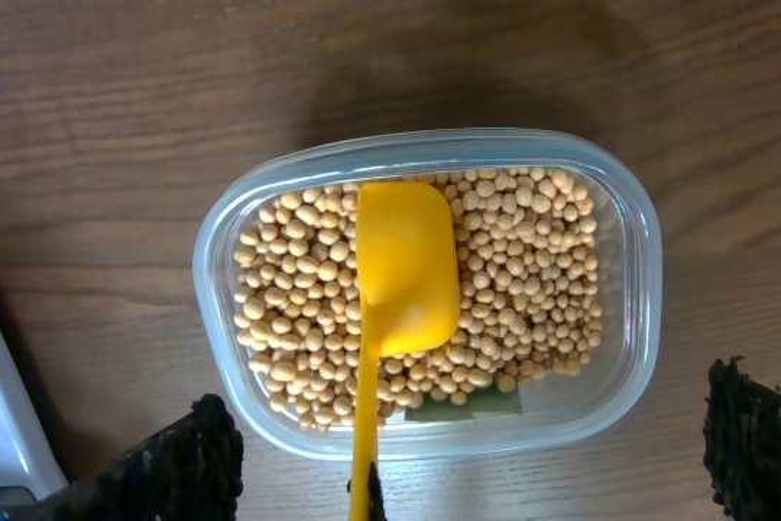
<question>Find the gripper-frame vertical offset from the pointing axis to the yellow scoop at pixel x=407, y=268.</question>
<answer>up by 0.4 centimetres</answer>
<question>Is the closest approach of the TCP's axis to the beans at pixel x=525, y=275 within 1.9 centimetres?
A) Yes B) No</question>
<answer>B)</answer>
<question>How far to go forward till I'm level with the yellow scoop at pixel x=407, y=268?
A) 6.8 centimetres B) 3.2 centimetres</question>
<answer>A)</answer>
